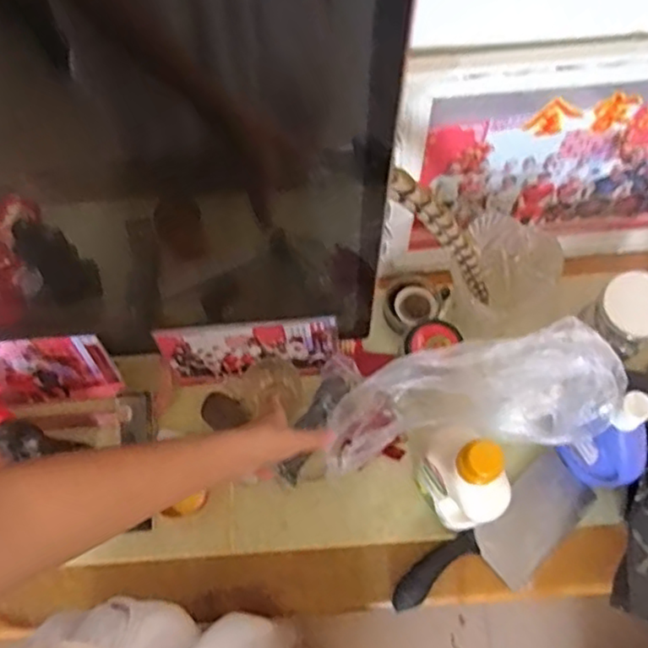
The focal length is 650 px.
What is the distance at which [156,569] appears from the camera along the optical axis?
786 mm

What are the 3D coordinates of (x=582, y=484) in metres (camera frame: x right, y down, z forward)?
(0.330, 0.205, 0.826)

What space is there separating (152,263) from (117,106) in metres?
0.277

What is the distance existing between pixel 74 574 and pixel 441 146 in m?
0.651

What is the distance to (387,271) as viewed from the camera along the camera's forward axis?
90.3 centimetres

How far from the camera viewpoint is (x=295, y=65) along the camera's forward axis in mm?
924

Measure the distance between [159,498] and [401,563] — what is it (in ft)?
1.448

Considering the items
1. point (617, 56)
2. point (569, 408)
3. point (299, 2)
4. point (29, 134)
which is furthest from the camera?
point (29, 134)

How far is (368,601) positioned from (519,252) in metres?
0.451

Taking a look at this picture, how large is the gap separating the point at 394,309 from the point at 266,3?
0.434 metres

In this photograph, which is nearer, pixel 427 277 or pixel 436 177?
pixel 436 177

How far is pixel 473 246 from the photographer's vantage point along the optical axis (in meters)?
0.691

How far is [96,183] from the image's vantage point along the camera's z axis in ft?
3.476

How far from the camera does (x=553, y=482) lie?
0.838m

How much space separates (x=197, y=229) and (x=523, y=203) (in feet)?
1.440

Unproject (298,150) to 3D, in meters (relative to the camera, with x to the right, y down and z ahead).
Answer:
(-0.040, -0.275, 1.033)

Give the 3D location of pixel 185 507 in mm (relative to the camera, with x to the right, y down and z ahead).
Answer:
(-159, 210, 743)

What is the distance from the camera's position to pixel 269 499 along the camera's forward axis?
828 mm

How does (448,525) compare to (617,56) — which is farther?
(448,525)

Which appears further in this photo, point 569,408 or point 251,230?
point 251,230

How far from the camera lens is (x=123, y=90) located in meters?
0.999

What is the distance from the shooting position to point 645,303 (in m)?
0.760

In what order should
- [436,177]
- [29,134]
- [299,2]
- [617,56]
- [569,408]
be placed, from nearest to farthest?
[617,56], [569,408], [436,177], [299,2], [29,134]
